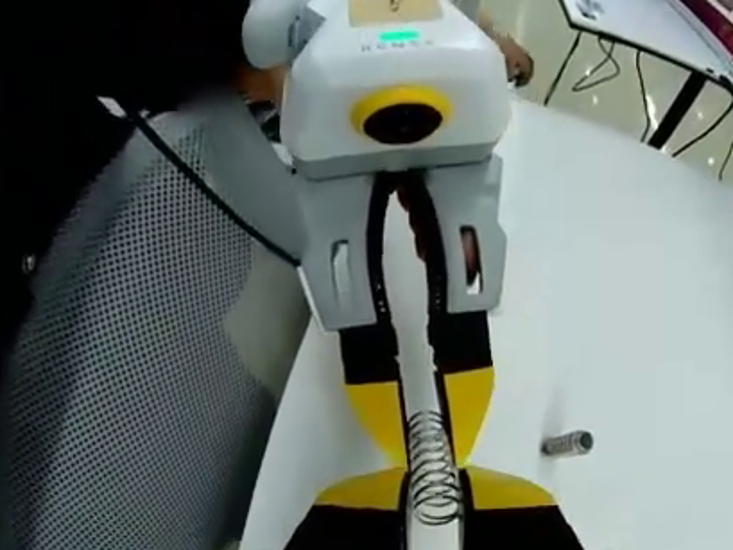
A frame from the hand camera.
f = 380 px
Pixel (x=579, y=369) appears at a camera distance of 10.2 inches.
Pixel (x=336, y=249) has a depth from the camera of 5.7 inches.
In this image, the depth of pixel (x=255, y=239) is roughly 10.1 inches.
